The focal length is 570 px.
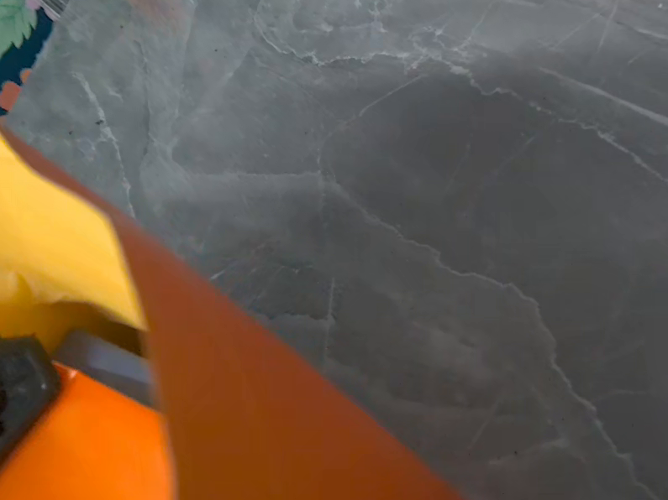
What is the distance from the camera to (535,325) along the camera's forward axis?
0.219 m

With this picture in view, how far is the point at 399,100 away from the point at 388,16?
0.218ft

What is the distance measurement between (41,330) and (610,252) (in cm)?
19.5

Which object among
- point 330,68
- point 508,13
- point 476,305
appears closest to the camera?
point 476,305

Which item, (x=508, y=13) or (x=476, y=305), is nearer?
(x=476, y=305)

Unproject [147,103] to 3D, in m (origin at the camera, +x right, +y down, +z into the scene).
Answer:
(-0.147, -0.111, 0.457)

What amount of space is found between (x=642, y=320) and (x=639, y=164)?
62 millimetres

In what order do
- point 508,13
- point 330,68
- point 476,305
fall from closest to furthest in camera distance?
point 476,305 → point 508,13 → point 330,68

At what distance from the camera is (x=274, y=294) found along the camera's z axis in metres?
0.300

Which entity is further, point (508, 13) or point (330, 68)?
point (330, 68)

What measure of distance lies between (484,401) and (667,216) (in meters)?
0.096

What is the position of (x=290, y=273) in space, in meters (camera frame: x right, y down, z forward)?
(-0.021, 0.012, 0.299)

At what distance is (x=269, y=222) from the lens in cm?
32.4

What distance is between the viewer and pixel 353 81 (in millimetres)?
337

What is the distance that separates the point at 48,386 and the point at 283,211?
20.1 cm

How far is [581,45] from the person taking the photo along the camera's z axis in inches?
10.26

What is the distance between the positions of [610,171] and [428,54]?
0.413 ft

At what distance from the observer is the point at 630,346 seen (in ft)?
0.650

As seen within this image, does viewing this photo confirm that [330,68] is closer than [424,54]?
No

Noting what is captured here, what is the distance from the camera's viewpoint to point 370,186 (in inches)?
11.63

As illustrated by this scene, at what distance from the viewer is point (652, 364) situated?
0.192 metres

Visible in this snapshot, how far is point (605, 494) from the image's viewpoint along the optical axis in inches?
7.26

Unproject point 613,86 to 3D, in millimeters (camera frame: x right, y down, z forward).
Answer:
(125, -68, 243)
